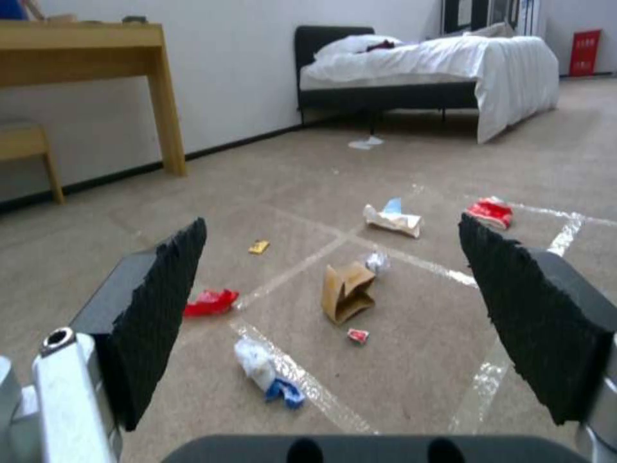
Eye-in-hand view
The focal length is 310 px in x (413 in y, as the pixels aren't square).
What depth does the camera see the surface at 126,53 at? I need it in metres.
Roughly 2.21 m.

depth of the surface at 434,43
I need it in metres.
The camera is 2.42 m from the surface at 434,43.

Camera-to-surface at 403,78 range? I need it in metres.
Its depth is about 2.58 m.

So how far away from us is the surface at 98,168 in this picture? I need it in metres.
Roughly 2.32 m.

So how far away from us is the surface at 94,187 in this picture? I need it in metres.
It's 2.30 m away.

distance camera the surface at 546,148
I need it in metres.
1.96 m or so.

